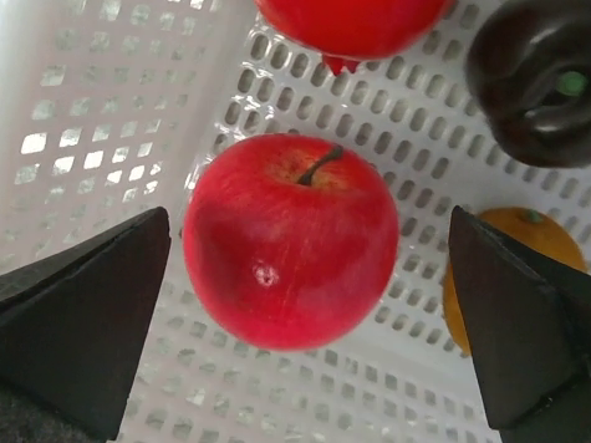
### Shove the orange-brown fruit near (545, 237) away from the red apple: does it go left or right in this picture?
right

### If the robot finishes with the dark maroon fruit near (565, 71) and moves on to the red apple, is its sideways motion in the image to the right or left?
left

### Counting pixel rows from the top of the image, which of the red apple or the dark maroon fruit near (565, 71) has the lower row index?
the dark maroon fruit

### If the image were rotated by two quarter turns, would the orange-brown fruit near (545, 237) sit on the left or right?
left

